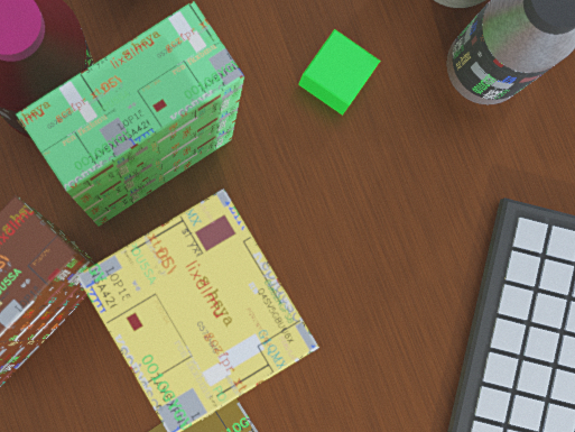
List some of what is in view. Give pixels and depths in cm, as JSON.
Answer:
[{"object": "bottle", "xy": [521, 34], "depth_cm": 57.3}, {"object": "cube", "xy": [339, 72], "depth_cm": 65.3}]

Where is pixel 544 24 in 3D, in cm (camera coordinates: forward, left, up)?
(55.1, -11.7, 8.8)

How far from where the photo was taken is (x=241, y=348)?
46.4 cm

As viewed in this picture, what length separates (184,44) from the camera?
0.505 metres

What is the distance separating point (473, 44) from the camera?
2.050 ft

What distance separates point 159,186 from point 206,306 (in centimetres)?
21.5

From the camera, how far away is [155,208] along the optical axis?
668 millimetres

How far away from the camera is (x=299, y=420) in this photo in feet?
2.177

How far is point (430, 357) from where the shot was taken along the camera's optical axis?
673 mm

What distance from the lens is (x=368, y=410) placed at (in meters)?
0.667

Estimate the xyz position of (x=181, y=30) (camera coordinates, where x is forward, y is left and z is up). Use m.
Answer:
(0.505, 0.045, 0.079)

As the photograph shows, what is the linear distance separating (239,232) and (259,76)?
0.749 ft

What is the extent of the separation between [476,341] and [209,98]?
0.240m

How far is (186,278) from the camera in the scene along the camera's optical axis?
1.527 ft
